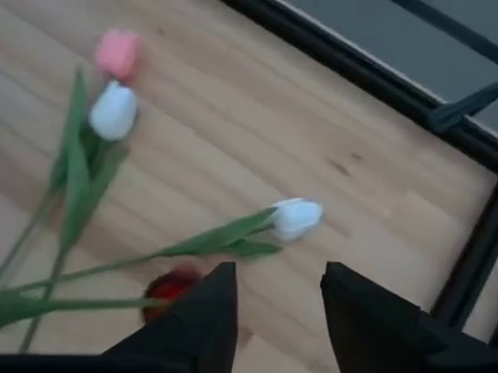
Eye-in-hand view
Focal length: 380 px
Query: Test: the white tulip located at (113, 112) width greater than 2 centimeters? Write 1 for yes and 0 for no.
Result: 1
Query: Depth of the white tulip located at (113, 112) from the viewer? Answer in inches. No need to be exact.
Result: 12 inches
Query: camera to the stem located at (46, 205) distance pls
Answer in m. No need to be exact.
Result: 0.32 meters
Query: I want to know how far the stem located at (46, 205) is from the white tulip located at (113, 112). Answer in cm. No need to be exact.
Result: 10 centimeters
